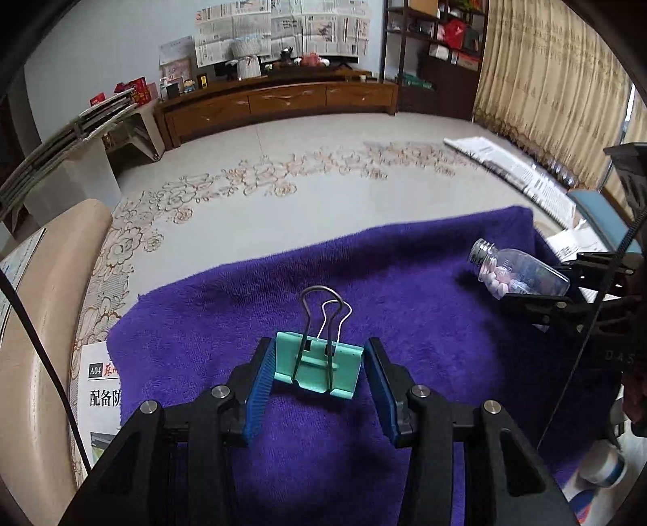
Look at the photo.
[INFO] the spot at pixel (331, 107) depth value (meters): 1.56
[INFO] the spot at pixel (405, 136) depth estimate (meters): 1.39
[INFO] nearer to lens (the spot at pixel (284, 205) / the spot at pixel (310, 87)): spot at pixel (284, 205)
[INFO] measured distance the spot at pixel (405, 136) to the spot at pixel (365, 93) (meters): 0.56
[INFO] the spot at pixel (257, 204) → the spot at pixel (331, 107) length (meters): 1.82
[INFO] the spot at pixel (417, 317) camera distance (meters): 0.16
